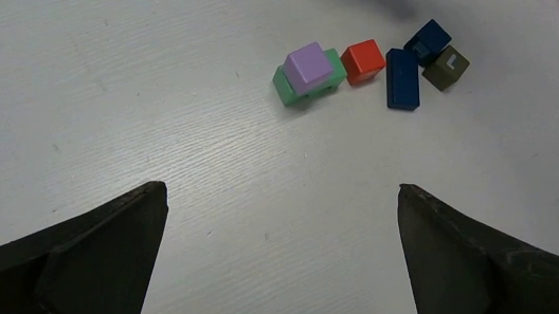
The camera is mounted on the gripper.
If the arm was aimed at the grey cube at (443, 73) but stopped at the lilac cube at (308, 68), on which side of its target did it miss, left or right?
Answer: left
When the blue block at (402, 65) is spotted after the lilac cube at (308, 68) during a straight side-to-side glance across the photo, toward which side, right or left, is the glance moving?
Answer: right
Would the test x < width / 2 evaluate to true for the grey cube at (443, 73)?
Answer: no
